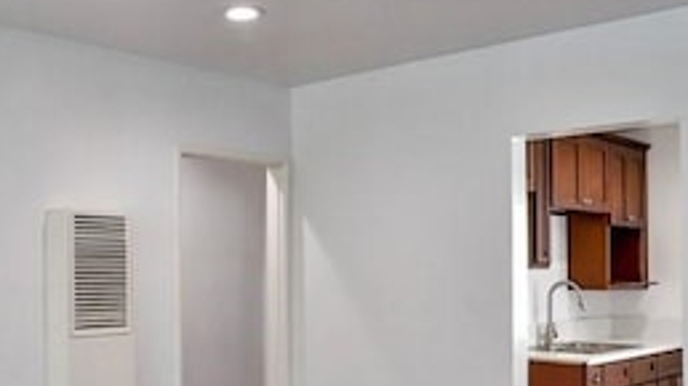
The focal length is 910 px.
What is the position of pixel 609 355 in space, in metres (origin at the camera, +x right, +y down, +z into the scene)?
(1.55, 0.97, 5.48)

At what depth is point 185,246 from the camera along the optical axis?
19.1ft

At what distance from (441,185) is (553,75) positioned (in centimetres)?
75

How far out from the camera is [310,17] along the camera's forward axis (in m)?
3.82

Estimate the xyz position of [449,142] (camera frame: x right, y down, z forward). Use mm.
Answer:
(506, -241, 4608)

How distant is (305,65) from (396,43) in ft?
1.87

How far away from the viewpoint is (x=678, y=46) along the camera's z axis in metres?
3.93

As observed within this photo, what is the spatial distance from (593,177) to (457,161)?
196 cm

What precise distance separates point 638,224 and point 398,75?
2854 mm

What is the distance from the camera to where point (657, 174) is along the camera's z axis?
7.02 m

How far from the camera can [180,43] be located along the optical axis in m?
4.18

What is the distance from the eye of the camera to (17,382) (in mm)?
3736

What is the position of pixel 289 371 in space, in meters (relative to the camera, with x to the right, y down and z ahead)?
(-0.32, 1.02, 5.10)

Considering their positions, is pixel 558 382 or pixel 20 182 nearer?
pixel 20 182

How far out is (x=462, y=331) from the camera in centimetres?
448

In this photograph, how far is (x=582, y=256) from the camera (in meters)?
6.50

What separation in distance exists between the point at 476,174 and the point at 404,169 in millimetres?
423

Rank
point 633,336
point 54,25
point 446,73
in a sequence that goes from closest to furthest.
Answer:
1. point 54,25
2. point 446,73
3. point 633,336

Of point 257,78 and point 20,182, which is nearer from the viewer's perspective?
point 20,182

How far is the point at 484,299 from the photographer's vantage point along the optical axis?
14.5 feet

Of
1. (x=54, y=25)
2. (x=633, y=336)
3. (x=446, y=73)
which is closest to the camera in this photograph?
(x=54, y=25)

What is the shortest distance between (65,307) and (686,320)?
2.58 metres

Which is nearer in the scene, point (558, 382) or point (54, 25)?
point (54, 25)
